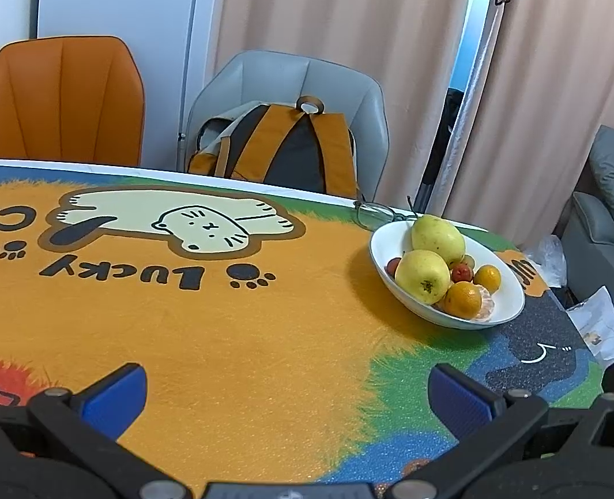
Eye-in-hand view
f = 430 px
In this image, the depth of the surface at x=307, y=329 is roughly 0.419 metres.
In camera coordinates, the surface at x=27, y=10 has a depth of 0.912 metres.
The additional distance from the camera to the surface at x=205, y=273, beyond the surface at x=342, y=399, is 0.107 metres.
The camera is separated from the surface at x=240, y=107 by 0.954 metres.
